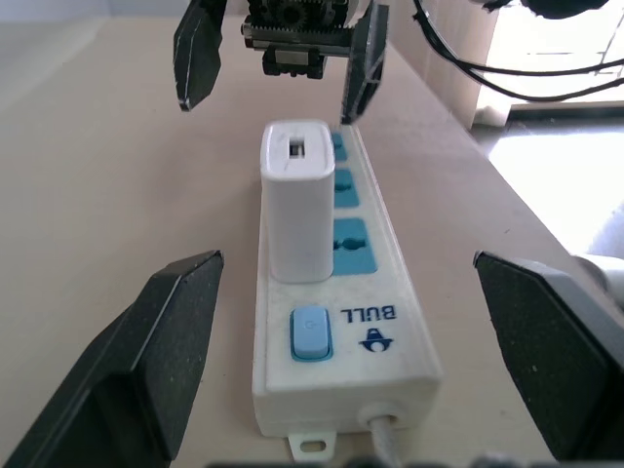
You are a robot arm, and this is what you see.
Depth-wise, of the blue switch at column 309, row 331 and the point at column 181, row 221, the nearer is the blue switch at column 309, row 331.
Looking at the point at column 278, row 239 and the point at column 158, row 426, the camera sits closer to the point at column 158, row 426.
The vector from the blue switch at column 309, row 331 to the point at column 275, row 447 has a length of 4.3 centimeters.
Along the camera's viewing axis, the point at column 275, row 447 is 12.7 centimeters out.
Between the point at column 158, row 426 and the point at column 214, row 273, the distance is 3.9 centimeters.
